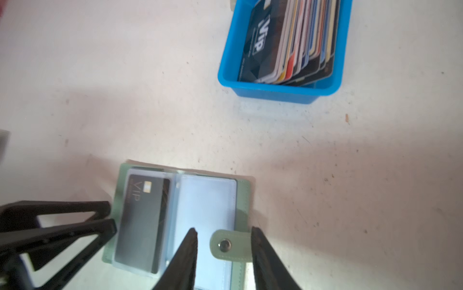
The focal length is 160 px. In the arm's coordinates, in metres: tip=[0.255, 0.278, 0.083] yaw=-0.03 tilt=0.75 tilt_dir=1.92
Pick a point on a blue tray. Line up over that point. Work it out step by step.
Blue tray: pixel (302, 95)
Going straight down, the gripper lands at: (242, 216)
Error right in the image ≈ 0.056 m
Error up in the image ≈ 0.090 m
Image right, in the arm's axes = (cos(yaw), sin(yaw)) = (cos(-0.03), sin(-0.03)) = (1.000, -0.030)
Image up, in the arm's axes = (-sin(yaw), cos(yaw)) = (0.030, 1.000)
Move = error right * image right + error up * image up = 0.056 * (1.000, -0.030) + 0.090 * (0.030, 1.000) = (0.059, 0.088) m
Goal = tip + move = (0.255, 0.278) + (0.059, 0.088) = (0.314, 0.366) m
Distance to move = sqrt(0.059^2 + 0.088^2) = 0.106 m
Lined up to begin with (within 0.02 m)? 0.106 >= 0.02, so no
